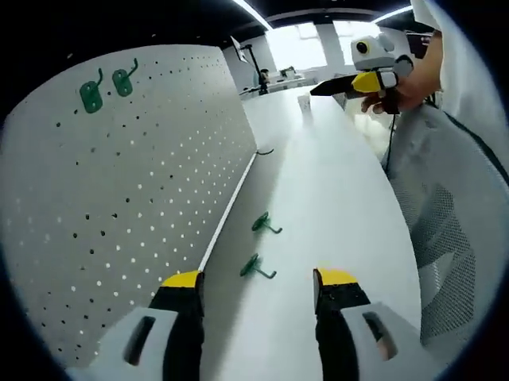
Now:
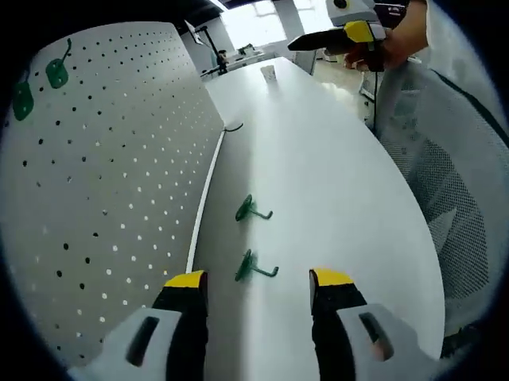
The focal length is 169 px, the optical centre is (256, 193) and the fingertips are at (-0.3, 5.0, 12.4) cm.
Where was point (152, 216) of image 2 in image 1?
[177, 224]
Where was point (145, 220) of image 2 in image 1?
[171, 227]
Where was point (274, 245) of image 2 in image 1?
[278, 254]
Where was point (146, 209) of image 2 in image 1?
[174, 217]
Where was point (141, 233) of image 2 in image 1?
[166, 237]
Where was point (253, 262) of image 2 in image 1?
[257, 264]
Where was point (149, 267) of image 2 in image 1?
[166, 265]
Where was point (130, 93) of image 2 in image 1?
[182, 109]
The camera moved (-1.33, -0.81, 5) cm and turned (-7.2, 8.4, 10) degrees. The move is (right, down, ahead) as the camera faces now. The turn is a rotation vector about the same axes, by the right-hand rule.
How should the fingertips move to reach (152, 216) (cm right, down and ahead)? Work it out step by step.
In image 1: (177, 224)
Lens distortion: too large to triangulate
Depth ≈ 17.7 cm
Right of the camera ≈ -12.9 cm
Down from the camera ≈ 2.8 cm
Offset = (right, down, depth) - fingertips = (-12.9, 2.8, 17.7) - (-0.3, 5.0, 12.4) = (-12.6, -2.2, 5.3) cm
Is that point where the fingertips would close? no
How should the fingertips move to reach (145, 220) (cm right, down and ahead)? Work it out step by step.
In image 1: (171, 227)
Lens distortion: too large to triangulate
Depth ≈ 16.4 cm
Right of the camera ≈ -13.1 cm
Down from the camera ≈ 3.1 cm
Offset = (right, down, depth) - fingertips = (-13.1, 3.1, 16.4) - (-0.3, 5.0, 12.4) = (-12.8, -1.9, 4.0) cm
Is that point where the fingertips would close? no
